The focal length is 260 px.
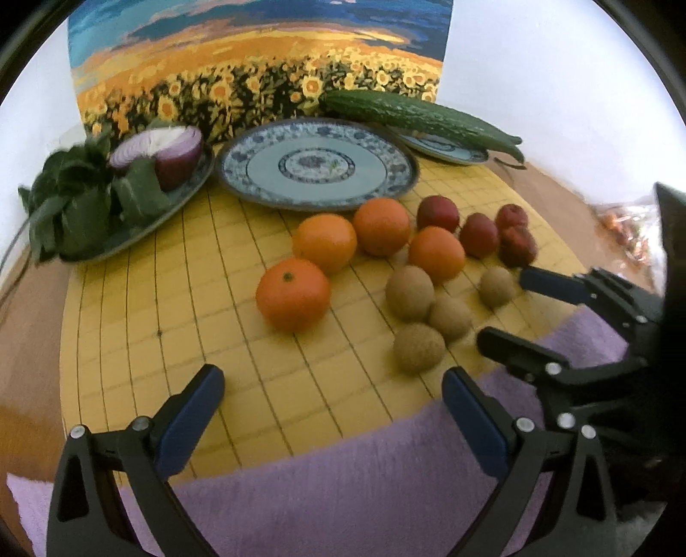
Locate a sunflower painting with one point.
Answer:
(257, 64)

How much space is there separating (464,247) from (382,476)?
151mm

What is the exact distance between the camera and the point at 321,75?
0.237 meters

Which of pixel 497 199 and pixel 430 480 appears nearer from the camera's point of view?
pixel 430 480

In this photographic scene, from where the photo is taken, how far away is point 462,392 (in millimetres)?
85

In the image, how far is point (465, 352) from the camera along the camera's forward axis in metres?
0.129

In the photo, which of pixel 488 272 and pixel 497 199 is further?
pixel 497 199

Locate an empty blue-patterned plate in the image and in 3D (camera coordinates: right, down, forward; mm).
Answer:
(318, 164), at (-12, -112, 211)

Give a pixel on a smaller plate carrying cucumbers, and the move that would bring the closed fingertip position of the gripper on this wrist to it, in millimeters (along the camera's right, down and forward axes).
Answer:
(446, 148), offset (145, -215, 141)

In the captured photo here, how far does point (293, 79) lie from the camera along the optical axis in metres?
0.229

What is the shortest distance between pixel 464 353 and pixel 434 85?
406 mm

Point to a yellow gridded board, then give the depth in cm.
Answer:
[171, 300], 13.3 cm

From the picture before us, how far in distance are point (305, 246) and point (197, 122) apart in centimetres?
23.6

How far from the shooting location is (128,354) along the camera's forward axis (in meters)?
0.111

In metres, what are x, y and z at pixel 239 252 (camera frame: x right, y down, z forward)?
(-0.058, -0.025, 0.155)

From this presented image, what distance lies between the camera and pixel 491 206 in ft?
0.698

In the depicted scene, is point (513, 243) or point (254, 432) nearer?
point (254, 432)

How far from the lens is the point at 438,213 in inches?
6.09

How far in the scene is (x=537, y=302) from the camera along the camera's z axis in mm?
152

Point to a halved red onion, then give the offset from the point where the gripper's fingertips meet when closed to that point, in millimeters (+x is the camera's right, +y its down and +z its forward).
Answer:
(176, 149), offset (-118, -144, 22)

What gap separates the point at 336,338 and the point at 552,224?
30.2cm

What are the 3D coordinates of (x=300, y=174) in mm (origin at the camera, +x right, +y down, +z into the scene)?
(-25, -98, 200)
